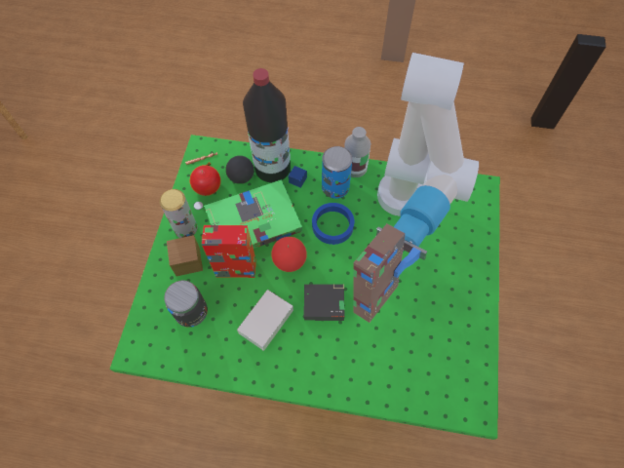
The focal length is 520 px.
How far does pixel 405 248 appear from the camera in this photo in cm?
93.7

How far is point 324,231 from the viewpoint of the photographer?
1189mm

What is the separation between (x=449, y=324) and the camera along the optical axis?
1086 millimetres

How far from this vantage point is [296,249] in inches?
43.09

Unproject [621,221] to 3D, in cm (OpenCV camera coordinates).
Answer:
(120.8, -4.8, 203.3)

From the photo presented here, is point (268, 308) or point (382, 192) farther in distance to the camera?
point (382, 192)

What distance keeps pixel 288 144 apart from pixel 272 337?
42.8 centimetres

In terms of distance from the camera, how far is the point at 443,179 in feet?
3.222

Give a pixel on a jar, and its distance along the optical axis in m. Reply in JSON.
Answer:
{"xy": [185, 303], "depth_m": 1.008}

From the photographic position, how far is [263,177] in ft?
4.066

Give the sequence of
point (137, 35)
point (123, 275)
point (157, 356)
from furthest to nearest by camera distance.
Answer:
point (137, 35) → point (123, 275) → point (157, 356)

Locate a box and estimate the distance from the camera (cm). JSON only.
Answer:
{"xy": [324, 301], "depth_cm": 108.3}

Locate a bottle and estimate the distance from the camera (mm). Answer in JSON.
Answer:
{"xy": [358, 151], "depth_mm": 1168}

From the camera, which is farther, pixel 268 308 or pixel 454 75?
pixel 268 308

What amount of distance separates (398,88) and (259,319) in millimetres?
1615

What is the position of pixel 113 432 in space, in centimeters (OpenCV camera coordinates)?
(-64.3, 64.3, 168.9)

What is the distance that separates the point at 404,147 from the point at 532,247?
1.177 meters

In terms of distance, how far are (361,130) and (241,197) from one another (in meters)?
0.313

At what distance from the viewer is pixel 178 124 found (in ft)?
7.444

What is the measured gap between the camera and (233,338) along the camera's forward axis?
107.5cm
